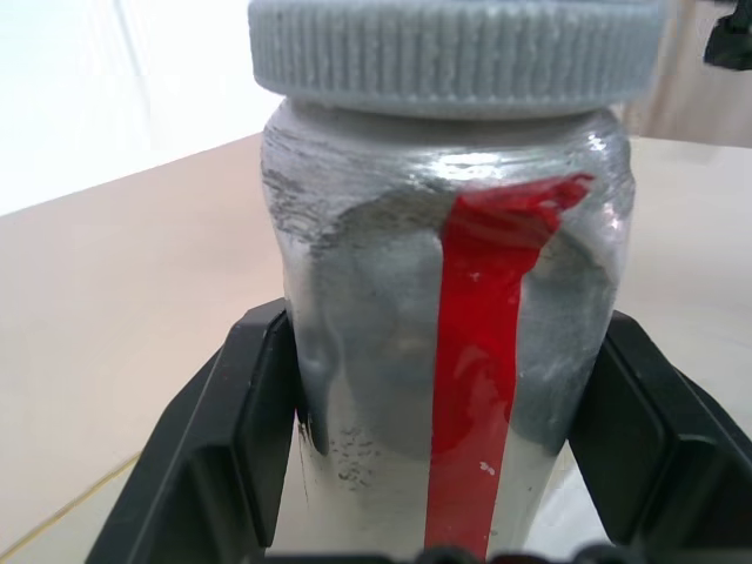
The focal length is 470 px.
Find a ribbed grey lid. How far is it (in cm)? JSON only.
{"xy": [451, 52], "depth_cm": 5.2}
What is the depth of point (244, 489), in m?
0.06
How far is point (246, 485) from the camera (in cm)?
6.4
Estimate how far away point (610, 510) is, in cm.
7.2
